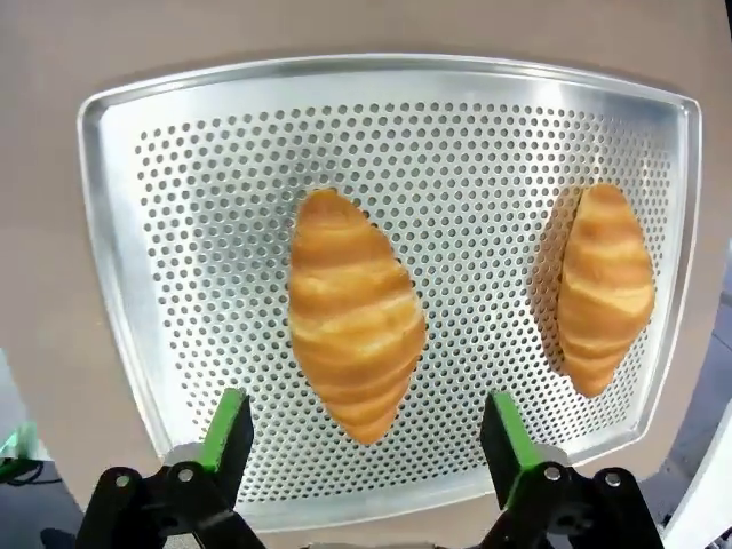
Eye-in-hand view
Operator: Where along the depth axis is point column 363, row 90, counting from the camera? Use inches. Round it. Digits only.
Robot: 8
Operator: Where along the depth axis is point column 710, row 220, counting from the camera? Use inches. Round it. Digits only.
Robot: 10
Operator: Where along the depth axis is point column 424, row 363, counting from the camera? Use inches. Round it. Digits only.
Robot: 10
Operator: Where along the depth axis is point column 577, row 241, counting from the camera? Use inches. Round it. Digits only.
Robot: 9
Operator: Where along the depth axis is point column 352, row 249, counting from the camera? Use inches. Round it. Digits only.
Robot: 7
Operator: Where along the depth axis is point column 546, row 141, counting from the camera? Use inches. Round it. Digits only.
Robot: 9
